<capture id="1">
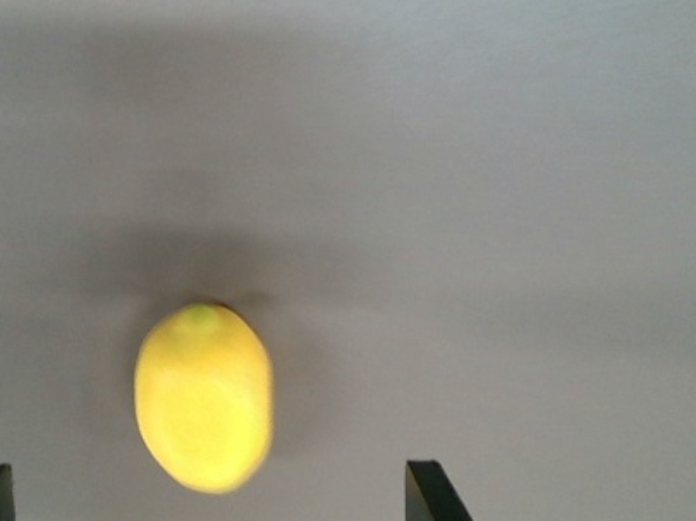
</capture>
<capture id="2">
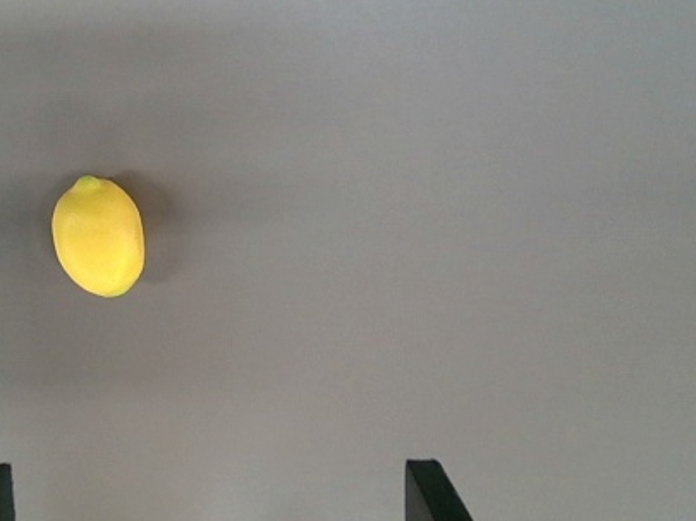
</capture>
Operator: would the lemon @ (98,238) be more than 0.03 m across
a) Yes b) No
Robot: a)
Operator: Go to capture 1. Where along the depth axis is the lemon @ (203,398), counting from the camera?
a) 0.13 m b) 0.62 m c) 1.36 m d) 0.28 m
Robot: d)
